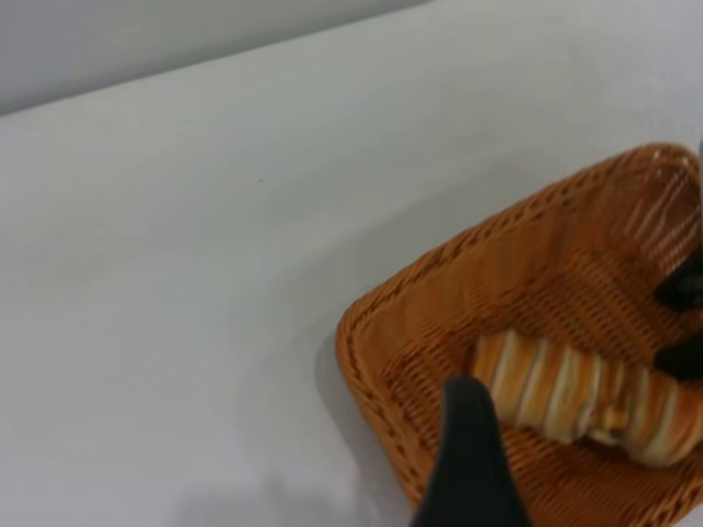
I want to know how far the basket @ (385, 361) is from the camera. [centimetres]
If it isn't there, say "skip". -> 47.2
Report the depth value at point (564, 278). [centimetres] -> 52.5
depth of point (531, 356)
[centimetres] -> 44.8
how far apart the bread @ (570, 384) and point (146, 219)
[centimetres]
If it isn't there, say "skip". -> 33.2
